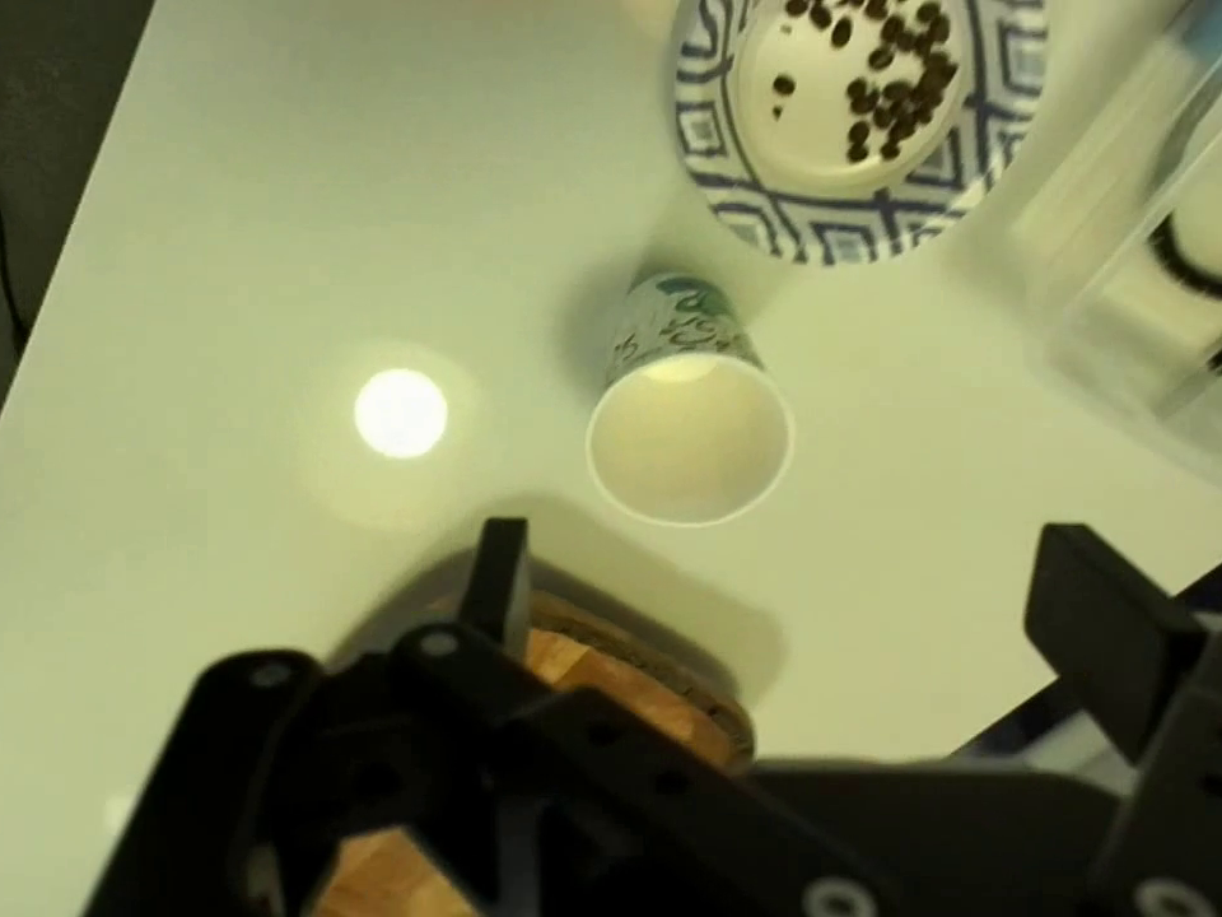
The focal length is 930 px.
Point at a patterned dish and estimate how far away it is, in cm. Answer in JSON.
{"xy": [849, 236], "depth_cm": 42.7}
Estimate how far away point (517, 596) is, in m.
0.14
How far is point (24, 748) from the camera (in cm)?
69.9
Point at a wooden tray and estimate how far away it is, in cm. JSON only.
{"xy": [614, 665], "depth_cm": 57.3}
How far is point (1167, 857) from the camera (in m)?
0.07
